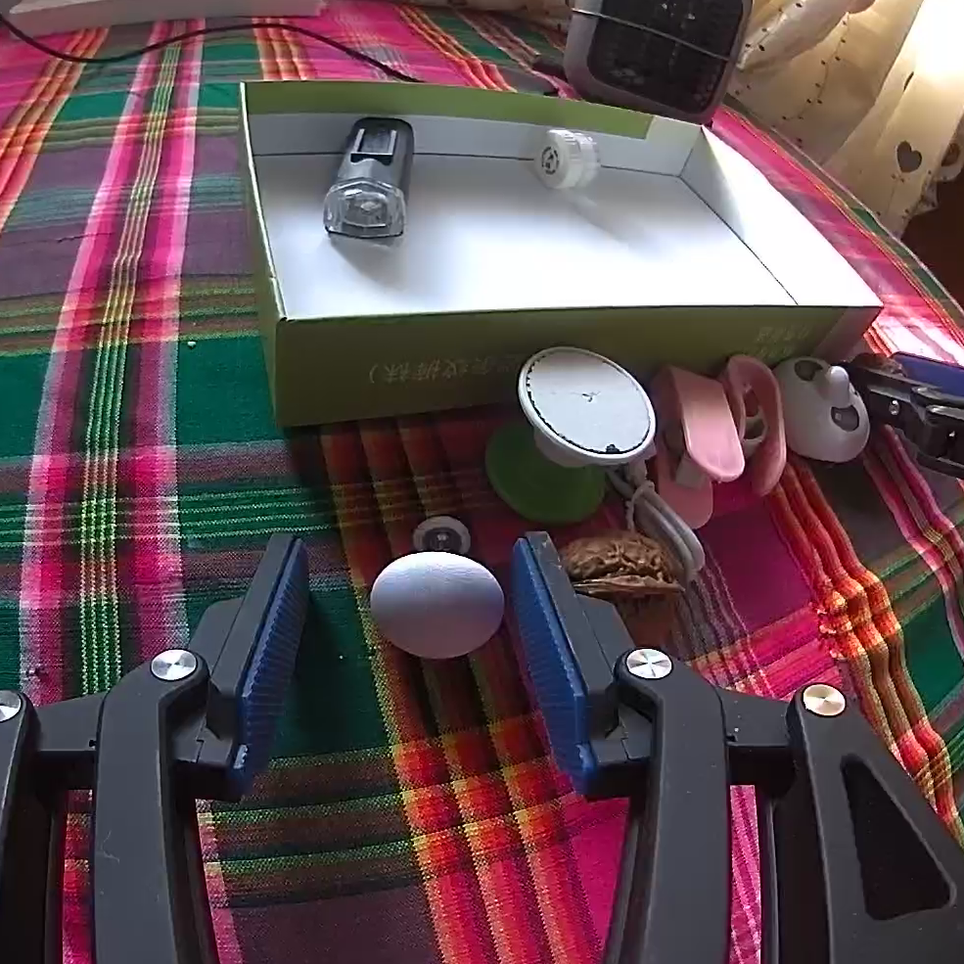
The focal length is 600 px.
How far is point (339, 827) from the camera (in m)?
0.092
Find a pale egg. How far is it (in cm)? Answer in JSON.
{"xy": [436, 602], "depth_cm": 10.5}
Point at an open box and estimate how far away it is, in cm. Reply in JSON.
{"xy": [312, 372], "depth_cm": 13.4}
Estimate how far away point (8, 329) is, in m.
0.154
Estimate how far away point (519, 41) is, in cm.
45.4
